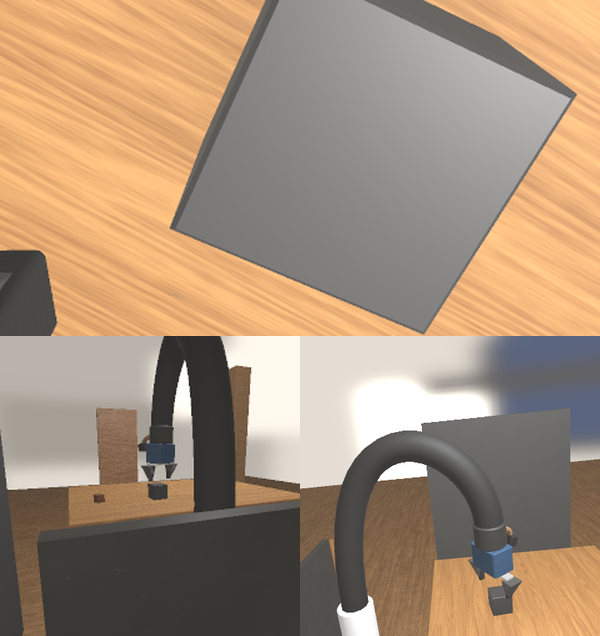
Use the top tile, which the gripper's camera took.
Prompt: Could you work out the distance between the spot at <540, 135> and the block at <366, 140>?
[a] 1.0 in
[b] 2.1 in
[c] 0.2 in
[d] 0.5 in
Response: [a] 1.0 in

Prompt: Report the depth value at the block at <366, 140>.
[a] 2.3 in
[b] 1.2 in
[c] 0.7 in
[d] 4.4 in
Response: [d] 4.4 in

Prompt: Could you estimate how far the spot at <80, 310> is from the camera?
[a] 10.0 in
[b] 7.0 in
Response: [b] 7.0 in

